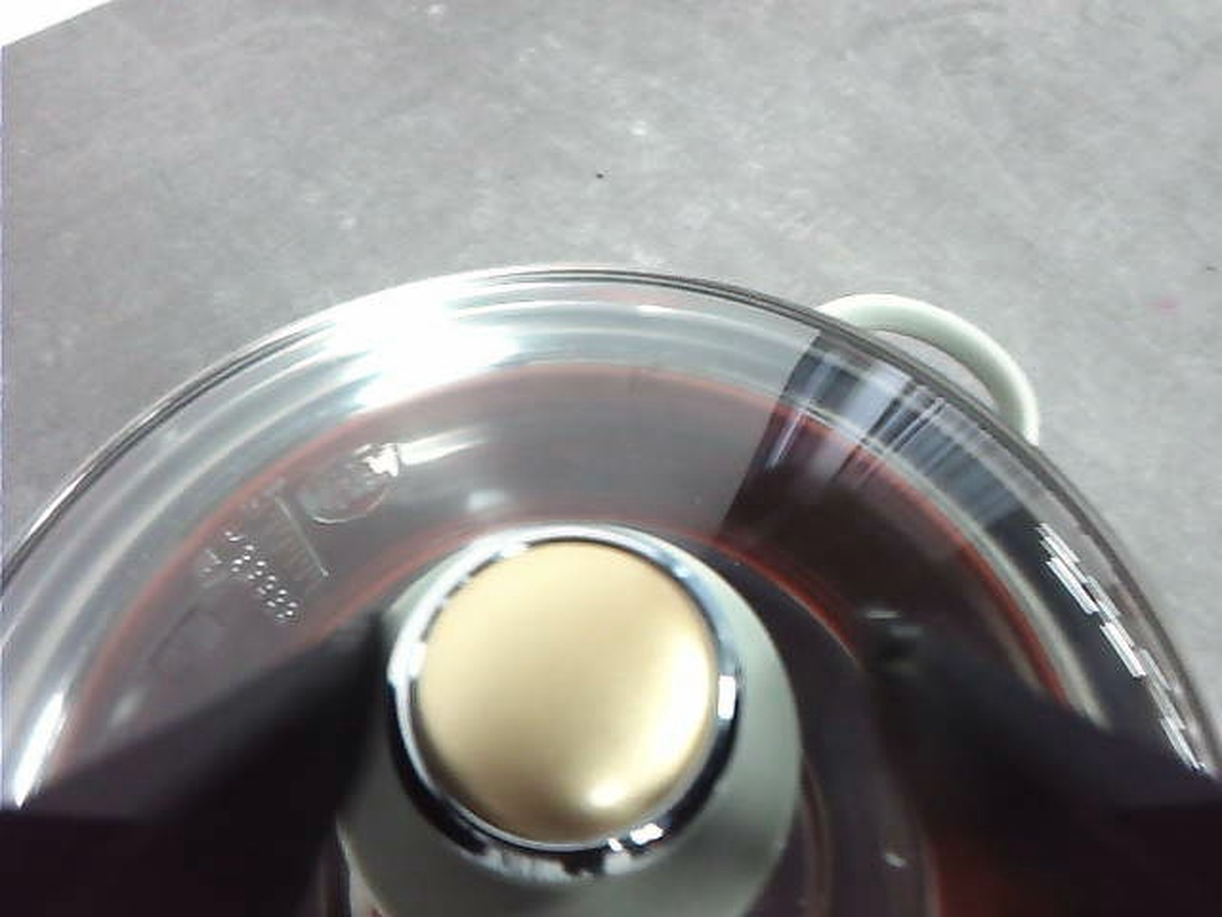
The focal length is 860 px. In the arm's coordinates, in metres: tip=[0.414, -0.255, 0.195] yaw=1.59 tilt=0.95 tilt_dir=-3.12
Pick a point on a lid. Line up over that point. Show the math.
Lid: pixel (715, 419)
Where the gripper would land: (624, 635)
Gap right in the picture ≈ 0.024 m
Gap up in the picture ≈ 0.079 m
Picture right, in the arm's axes = (cos(yaw), sin(yaw)) = (cos(1.59), sin(1.59)) = (-0.019, 1.000)
Picture up, in the arm's axes = (-sin(yaw), cos(yaw)) = (-1.000, -0.019)
Move = gap right × picture right + gap up × picture up = 0.024 × (-0.019, 1.000) + 0.079 × (-1.000, -0.019) = (-0.079, 0.022) m
Goal = tip + move = (0.414, -0.255) + (-0.079, 0.022) = (0.335, -0.233) m
Length of the move = √((-0.079)² + 0.022²) = 0.082 m
Lined up already (within 0.02 m)? 0.082 ≥ 0.02, so no
